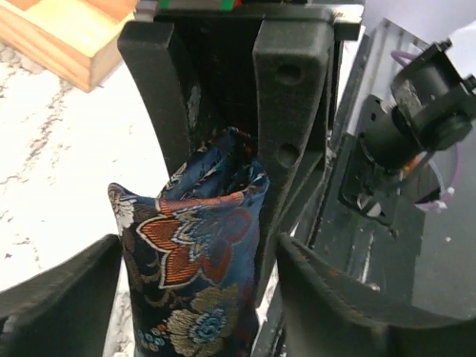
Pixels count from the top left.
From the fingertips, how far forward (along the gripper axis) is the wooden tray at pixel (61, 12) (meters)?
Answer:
That'd be 0.339 meters.
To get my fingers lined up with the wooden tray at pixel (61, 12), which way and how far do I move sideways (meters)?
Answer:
That's 0.164 meters left.
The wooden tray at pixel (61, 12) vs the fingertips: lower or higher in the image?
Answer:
In the image, the wooden tray at pixel (61, 12) appears higher than the fingertips.
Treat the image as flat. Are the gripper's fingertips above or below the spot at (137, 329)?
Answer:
The gripper's fingertips appear above the spot at (137, 329) in the image.
